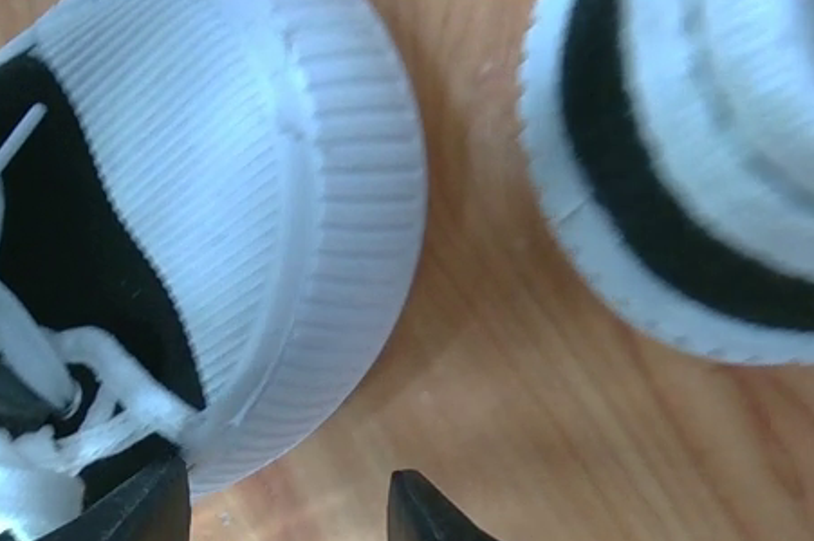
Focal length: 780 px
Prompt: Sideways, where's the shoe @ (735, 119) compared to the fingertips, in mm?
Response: right by 39 mm

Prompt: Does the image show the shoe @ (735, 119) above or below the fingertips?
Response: above

